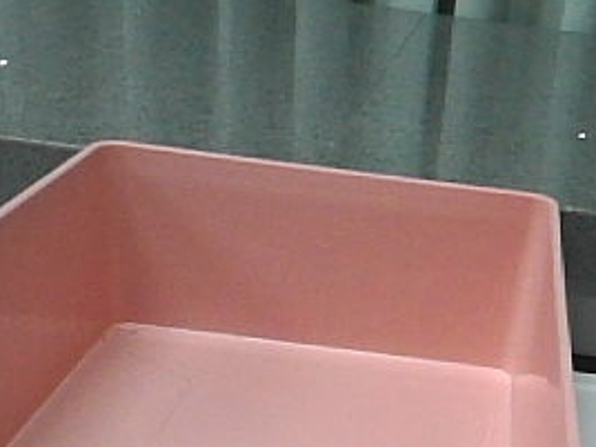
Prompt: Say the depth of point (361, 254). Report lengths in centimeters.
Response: 57 cm or so.

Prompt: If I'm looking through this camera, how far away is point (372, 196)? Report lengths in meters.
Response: Somewhere near 0.56 m.

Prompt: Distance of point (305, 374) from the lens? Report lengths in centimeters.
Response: Depth: 56 cm.

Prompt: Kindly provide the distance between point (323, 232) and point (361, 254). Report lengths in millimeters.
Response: It comes to 23 mm.

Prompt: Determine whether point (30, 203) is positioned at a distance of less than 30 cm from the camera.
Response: no

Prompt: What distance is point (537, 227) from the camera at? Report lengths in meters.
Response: The depth is 0.54 m.

